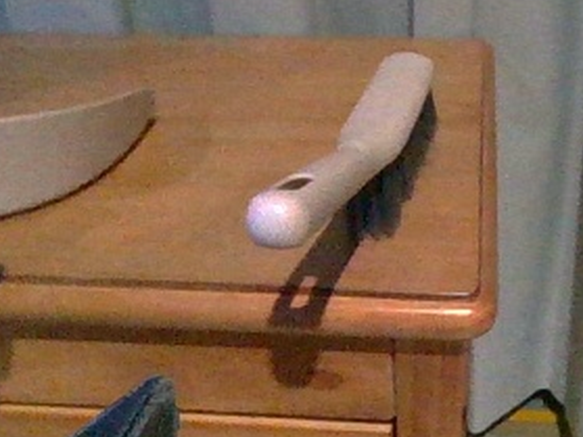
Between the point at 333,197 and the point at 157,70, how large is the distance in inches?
15.81

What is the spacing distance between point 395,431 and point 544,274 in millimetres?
506

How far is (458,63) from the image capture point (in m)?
0.701

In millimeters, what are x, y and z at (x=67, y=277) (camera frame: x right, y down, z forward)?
(-116, 31, 469)

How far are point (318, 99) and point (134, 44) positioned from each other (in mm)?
222

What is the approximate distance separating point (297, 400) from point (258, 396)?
23 mm

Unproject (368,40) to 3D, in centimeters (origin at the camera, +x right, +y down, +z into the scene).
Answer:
(7.2, -16.3, 76.7)

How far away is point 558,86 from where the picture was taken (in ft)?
2.575

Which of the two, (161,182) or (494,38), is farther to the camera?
(494,38)

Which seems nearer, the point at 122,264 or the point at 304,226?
the point at 304,226

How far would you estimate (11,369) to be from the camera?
1.673 ft

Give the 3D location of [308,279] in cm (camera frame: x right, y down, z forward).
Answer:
(1.0, 3.2, 44.4)

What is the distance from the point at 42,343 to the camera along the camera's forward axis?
494 millimetres

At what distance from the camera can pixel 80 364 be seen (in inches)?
19.62

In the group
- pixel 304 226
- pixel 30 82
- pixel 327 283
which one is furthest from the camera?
pixel 30 82

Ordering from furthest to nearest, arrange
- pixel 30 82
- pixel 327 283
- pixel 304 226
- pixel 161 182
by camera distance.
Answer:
pixel 30 82, pixel 161 182, pixel 327 283, pixel 304 226

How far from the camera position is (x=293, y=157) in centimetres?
57.5

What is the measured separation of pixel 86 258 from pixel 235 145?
153mm

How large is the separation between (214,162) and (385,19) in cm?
30.4

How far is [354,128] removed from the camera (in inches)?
18.39

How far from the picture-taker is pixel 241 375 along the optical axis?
47.8 centimetres

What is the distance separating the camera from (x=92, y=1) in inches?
32.15

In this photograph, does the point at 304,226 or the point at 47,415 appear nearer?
the point at 304,226
